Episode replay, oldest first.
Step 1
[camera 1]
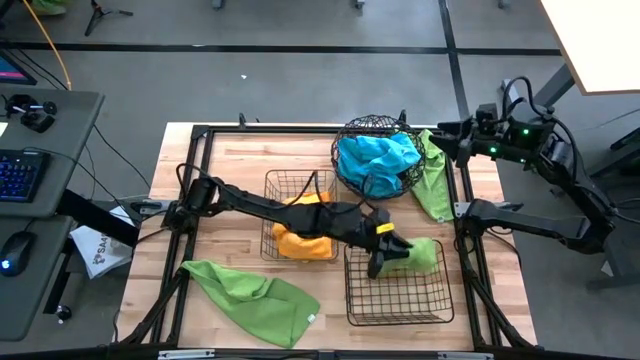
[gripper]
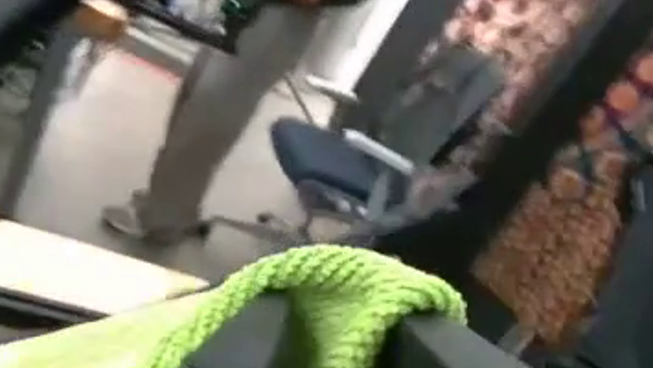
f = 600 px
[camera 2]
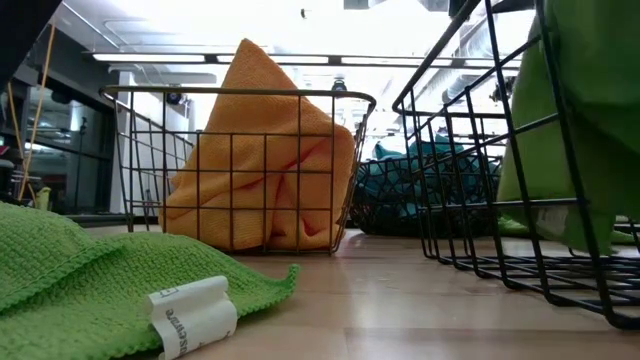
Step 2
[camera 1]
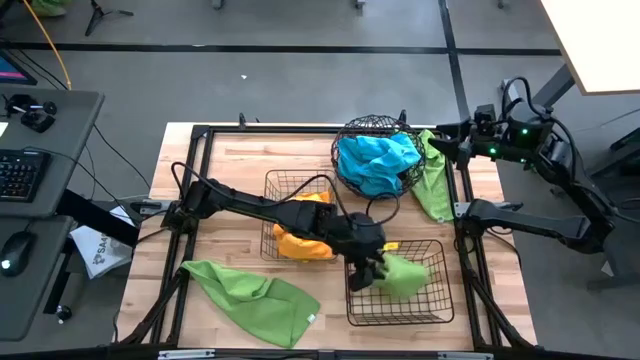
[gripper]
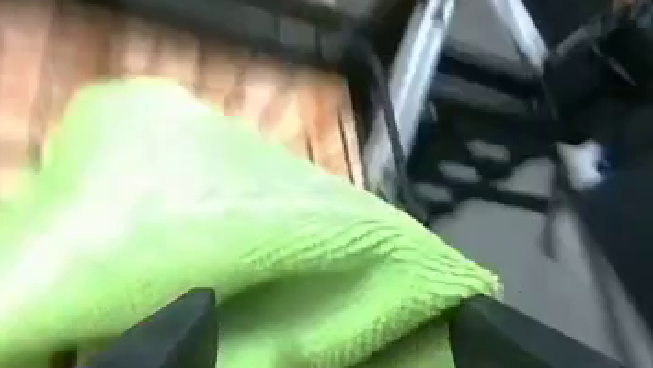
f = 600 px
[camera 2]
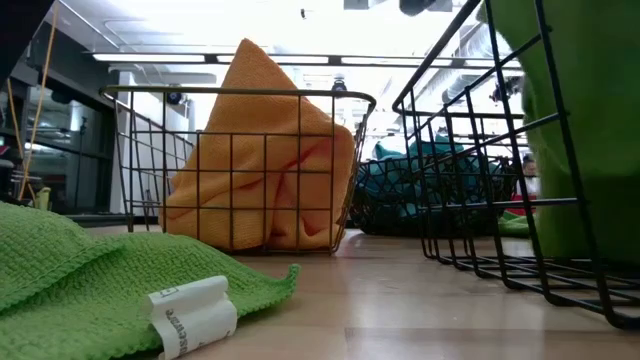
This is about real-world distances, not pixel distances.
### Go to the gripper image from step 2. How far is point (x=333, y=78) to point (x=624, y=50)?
Roughly 25 centimetres.

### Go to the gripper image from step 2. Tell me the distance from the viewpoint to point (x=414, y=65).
The depth is 44 centimetres.

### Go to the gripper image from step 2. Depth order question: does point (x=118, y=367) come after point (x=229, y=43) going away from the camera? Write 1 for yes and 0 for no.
0

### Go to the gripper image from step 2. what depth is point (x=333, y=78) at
About 50 centimetres from the camera.

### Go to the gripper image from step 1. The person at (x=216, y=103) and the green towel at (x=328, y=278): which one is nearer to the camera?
The closer one is the green towel.

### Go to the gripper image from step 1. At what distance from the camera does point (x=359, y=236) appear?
About 42 centimetres from the camera.

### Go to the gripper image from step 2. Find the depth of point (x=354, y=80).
I'd estimate 50 centimetres.

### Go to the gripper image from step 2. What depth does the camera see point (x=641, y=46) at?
Looks like 52 centimetres.

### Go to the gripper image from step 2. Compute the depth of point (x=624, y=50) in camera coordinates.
Roughly 53 centimetres.

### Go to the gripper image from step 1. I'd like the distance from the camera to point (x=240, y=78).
About 174 centimetres from the camera.

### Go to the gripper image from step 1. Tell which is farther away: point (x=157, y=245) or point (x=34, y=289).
It's point (x=157, y=245).

